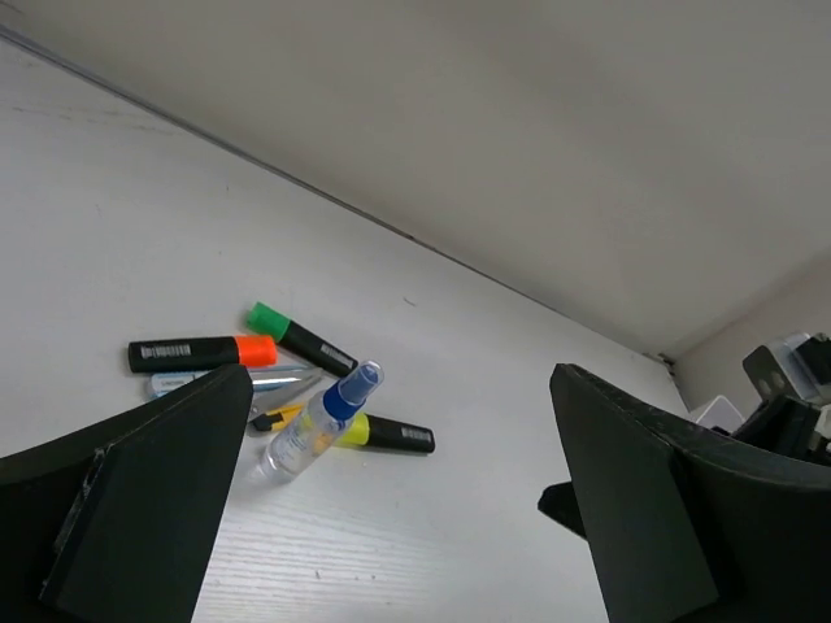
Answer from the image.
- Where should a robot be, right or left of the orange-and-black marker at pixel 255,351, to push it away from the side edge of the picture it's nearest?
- Left
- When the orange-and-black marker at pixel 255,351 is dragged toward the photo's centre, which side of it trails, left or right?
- Left
